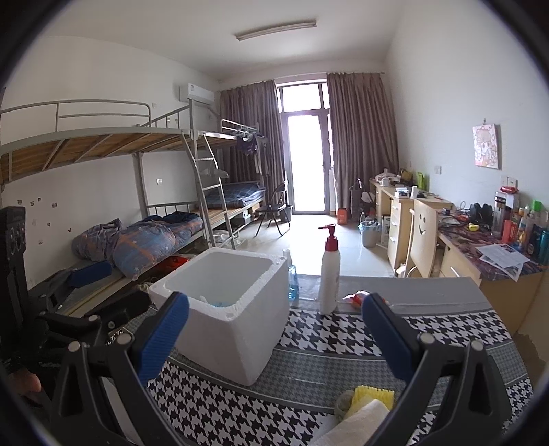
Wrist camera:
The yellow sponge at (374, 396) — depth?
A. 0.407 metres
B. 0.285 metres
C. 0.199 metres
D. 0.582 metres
C
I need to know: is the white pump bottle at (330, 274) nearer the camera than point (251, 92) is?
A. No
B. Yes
B
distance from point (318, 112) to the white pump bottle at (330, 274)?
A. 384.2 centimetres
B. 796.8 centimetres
A
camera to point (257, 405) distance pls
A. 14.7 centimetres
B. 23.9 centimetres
B
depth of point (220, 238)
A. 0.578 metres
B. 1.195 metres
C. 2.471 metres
C
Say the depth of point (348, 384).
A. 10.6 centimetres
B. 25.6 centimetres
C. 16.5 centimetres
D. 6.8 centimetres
B
